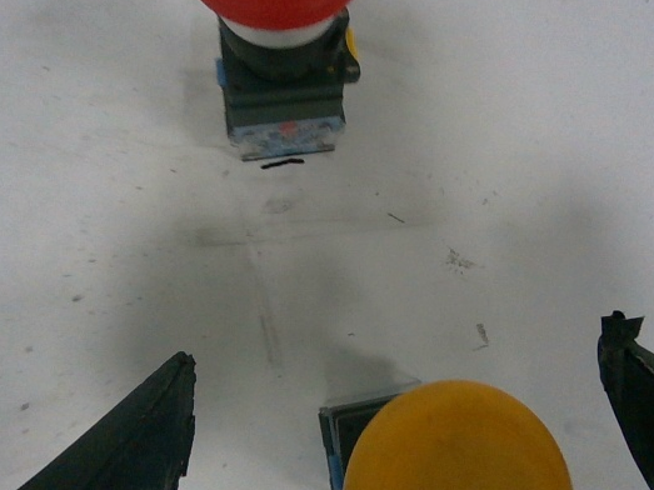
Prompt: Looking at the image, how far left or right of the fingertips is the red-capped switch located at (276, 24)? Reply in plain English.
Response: The left/right gap between the gripper fingers and the red-capped switch located at (276, 24) measures 2.1 cm to the left.

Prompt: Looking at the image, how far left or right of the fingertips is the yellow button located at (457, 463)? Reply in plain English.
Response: The left/right gap between the gripper fingers and the yellow button located at (457, 463) measures 1.1 cm to the right.

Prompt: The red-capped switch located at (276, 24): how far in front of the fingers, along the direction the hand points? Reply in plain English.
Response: The forward distance from the fingertips along the gripper's axis to the red-capped switch located at (276, 24) is 3.5 cm.

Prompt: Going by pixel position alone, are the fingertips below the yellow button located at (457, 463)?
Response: No.

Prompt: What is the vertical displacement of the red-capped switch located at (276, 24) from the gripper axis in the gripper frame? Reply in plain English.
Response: In gripper coordinates, the vertical delta from the gripper's pointing axis to the red-capped switch located at (276, 24) is 5.8 cm up.

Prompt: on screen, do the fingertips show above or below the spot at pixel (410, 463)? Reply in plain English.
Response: In the picture, the fingertips are above the spot at pixel (410, 463).

